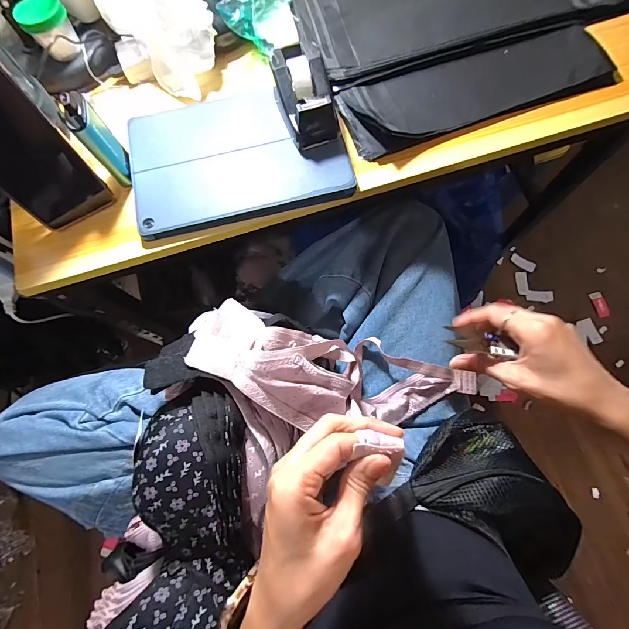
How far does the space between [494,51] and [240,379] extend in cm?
47.6

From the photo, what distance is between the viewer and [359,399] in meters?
0.44

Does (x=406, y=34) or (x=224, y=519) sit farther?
(x=406, y=34)

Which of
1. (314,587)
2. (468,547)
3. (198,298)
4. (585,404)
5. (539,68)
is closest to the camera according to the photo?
(314,587)

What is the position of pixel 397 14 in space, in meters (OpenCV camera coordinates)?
(0.106, -0.380, 0.428)

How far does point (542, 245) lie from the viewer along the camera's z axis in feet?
3.41

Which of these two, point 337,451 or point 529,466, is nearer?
point 337,451

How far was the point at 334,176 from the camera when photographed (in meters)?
0.37

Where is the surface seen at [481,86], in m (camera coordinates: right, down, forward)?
(0.194, -0.265, 0.393)

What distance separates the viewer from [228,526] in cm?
27.4

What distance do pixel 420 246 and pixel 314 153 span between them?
186 mm

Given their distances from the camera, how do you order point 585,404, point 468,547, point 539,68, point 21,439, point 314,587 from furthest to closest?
1. point 539,68
2. point 21,439
3. point 468,547
4. point 585,404
5. point 314,587

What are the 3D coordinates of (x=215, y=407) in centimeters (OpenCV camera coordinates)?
(-8.6, 8.1, 29.4)

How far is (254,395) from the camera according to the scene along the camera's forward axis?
28.3 cm

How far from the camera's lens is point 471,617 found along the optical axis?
268 millimetres

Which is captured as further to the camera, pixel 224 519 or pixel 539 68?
pixel 539 68

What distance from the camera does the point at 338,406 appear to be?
1.006ft

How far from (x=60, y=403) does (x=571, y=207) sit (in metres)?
1.31

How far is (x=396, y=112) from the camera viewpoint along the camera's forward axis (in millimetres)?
390

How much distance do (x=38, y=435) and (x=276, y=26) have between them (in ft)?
1.77

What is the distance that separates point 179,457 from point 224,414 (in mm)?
48

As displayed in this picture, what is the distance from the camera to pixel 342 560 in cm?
18.5

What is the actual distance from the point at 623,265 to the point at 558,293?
0.21m
